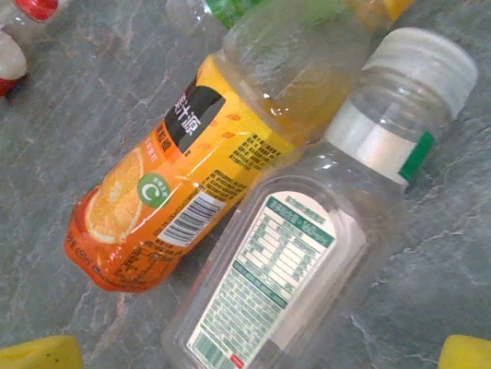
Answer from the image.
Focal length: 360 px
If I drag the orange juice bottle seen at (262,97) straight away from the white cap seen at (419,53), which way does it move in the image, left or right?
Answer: left
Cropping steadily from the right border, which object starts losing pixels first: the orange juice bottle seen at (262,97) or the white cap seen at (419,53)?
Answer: the white cap
